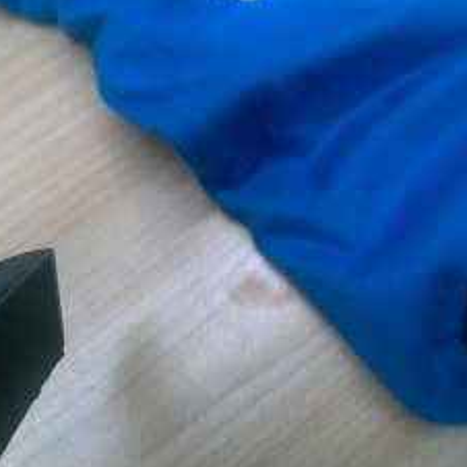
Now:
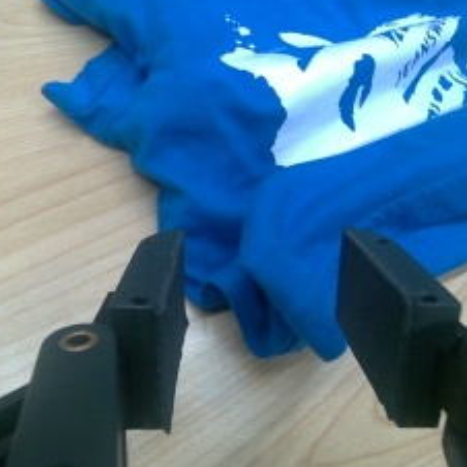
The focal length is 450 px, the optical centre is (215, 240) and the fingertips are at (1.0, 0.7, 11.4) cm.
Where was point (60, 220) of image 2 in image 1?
[1, 108]
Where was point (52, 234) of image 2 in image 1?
out of view
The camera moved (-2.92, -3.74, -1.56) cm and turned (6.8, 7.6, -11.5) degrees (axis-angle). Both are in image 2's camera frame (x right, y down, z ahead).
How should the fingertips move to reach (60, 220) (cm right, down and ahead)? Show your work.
In image 1: (1, 108)
Lens distortion: small
Without the rotation = (1, 108) rotated by (-6.8, -7.6, 11.5) degrees = (-41, 110)
Shift in y = 110 − 220 = -110 px
Pixels from centre = 110 − 240 = -130 px
Depth = (focal length × move down − pixels from centre × move ahead) / shift = (450 × (-3.74) − (-130) × (-1.56)) / (-110) = (-1683 − 202.8) / (-110) = -1885.8 / (-110) = 17.1 cm
Right of the camera = (x − centre x) × depth / focal length = (60 − 215) × 17.1 / 450 = -5.9 cm
Down from the camera = (y − centre y) × depth / focal length = (220 − 240) × 17.1 / 450 = -0.8 cm
Offset = (right, down, depth) − fingertips = (-5.9, -0.8, 17.1) − (1.0, 0.7, 11.4) = (-6.9, -1.5, 5.7) cm
Would the fingertips close on that exact spot? no
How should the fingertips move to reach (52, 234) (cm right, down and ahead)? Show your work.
In image 1: out of view, so can't triangulate
Depth ≈ 16.5 cm
Right of the camera = (x − centre x) × depth / focal length = (52 − 215) × 16.5 / 450 = -6.0 cm
Down from the camera = (y − centre y) × depth / focal length = (234 − 240) × 16.5 / 450 = -0.2 cm
Offset = (right, down, depth) − fingertips = (-6.0, -0.2, 16.5) − (1.0, 0.7, 11.4) = (-7.0, -0.9, 5.1) cm
Would the fingertips close on that exact spot? no
